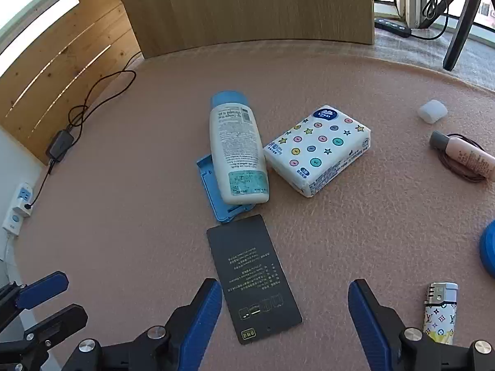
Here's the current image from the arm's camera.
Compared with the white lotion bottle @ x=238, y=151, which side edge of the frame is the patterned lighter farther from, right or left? Left.
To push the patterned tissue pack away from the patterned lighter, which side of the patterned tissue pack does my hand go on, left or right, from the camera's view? Right.
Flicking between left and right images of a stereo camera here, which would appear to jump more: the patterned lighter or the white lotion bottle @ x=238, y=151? The patterned lighter.
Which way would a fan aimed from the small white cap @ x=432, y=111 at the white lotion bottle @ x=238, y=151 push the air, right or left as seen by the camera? Left.
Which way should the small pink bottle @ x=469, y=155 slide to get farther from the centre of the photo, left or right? Right.
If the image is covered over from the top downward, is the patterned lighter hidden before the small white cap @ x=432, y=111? No.
